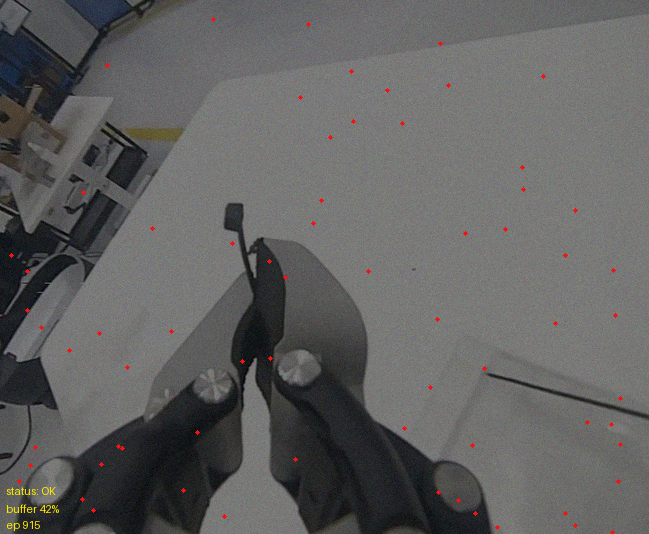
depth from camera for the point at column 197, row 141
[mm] Approx. 657 mm
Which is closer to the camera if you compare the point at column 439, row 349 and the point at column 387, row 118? The point at column 439, row 349
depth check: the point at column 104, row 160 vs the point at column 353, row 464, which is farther The point at column 104, row 160
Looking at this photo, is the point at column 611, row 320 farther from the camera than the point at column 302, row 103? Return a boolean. False
